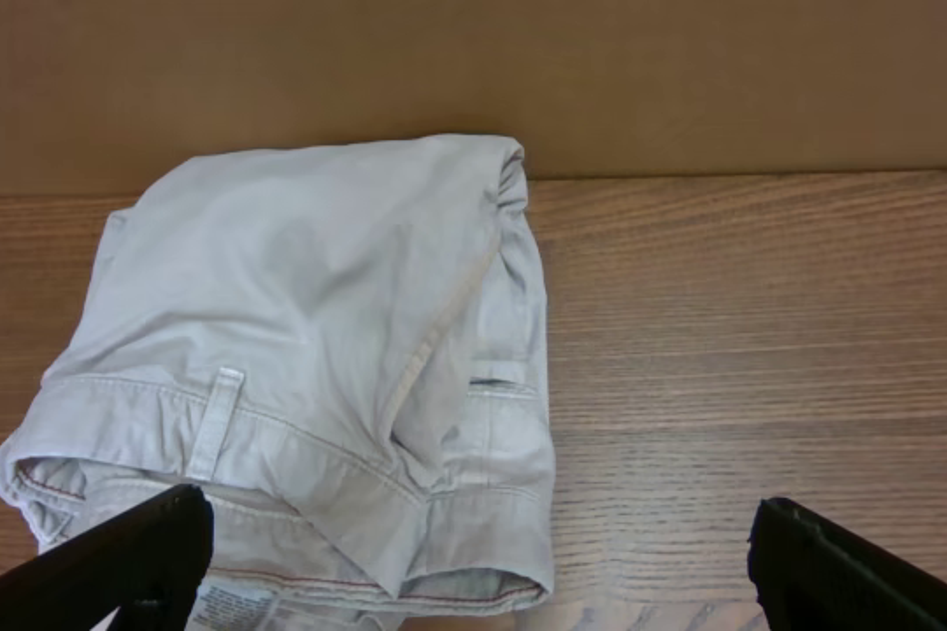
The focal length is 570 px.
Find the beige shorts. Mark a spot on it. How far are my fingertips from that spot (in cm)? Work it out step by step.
Where the fingertips would meet: at (478, 519), depth: about 9.5 cm
Beige shorts: at (307, 353), depth: about 29.4 cm
Ahead = object depth - fingertip depth = 29.4 - 9.5 = 19.9 cm
Right of the fingertips: about -9.0 cm
Down from the fingertips: about -1.5 cm
Total distance = sqrt(ahead^2 + right^2 + down^2) = sqrt(19.9^2 + (-9.0)^2 + (-1.5)^2) = 21.9 cm
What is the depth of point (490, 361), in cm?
30.3
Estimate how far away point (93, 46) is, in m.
0.258
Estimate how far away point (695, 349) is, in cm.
33.8
